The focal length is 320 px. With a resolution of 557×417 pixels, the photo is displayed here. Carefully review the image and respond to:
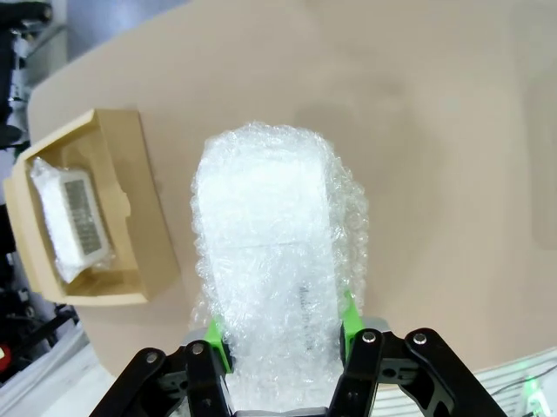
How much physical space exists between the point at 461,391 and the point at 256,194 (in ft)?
0.32

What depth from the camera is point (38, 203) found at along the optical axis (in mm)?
373

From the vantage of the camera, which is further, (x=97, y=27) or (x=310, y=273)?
(x=97, y=27)

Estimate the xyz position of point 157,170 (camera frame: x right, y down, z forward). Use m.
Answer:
(-0.170, -0.059, 0.406)

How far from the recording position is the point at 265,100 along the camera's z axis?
358 mm

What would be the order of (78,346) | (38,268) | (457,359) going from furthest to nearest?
(78,346) → (38,268) → (457,359)

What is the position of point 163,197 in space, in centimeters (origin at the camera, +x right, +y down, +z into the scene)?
(-16.5, -2.2, 41.4)

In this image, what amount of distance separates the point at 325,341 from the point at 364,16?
34.7 centimetres

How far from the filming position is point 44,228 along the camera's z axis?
0.38 metres

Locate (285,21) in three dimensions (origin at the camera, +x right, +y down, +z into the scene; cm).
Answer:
(0.3, -23.0, 33.0)

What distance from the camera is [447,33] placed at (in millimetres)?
295

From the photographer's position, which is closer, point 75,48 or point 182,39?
point 182,39

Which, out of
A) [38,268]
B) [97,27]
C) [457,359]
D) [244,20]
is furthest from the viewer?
[97,27]

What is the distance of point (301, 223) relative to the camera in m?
0.11

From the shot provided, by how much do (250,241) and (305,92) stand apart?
0.915ft

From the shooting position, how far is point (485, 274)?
35.2cm

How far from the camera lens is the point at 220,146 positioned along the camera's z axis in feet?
0.39

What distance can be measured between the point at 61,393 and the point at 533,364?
1797mm

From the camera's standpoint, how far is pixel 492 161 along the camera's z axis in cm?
32.0

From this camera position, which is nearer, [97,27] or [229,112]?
[229,112]

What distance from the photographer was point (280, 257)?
11.6cm

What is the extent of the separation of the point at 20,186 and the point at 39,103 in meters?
0.17

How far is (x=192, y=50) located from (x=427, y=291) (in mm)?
435
